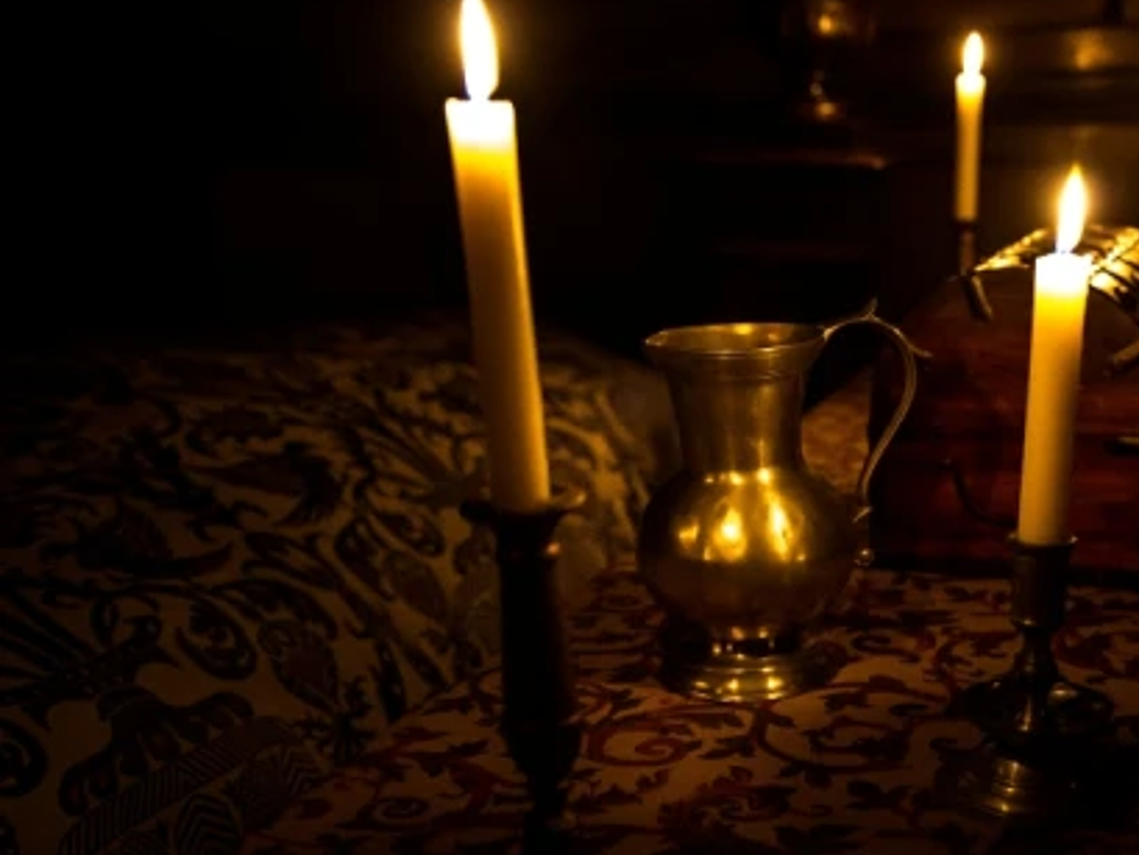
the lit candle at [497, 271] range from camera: 72 cm
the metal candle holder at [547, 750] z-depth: 75 cm
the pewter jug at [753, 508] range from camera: 97 cm
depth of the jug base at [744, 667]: 101 cm
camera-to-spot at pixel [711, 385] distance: 96 cm
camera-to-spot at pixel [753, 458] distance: 97 cm
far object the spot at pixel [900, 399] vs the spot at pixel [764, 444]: the spot at pixel [900, 399]
